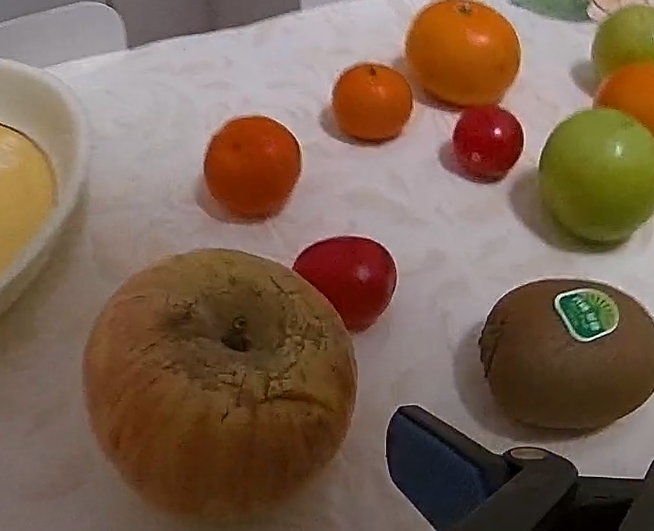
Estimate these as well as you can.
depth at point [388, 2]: 0.396 m.
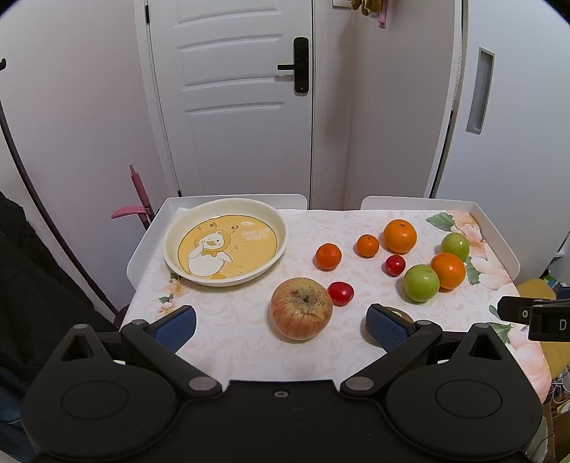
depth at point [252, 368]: 0.280 m.
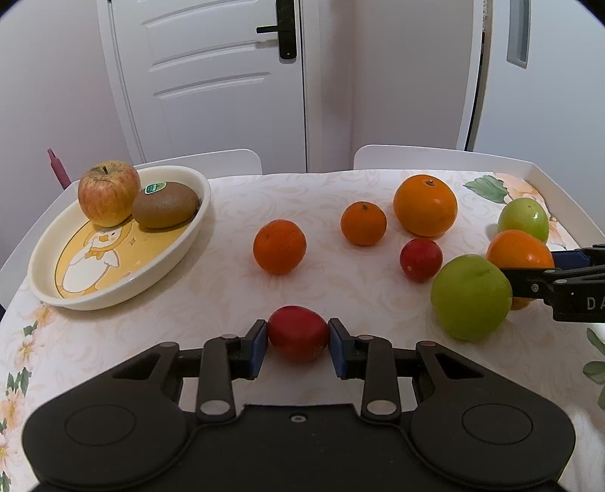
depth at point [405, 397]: 0.133 m.
